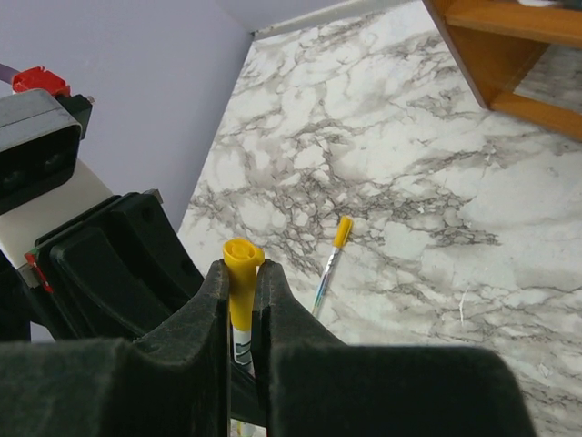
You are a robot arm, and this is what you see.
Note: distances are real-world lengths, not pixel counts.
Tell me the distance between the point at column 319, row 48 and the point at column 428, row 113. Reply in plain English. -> Looks like 0.263 m.
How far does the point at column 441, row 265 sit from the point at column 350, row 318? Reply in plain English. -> Approximately 0.120 m.
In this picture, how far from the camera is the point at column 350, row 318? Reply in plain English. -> Looks like 0.468 m.
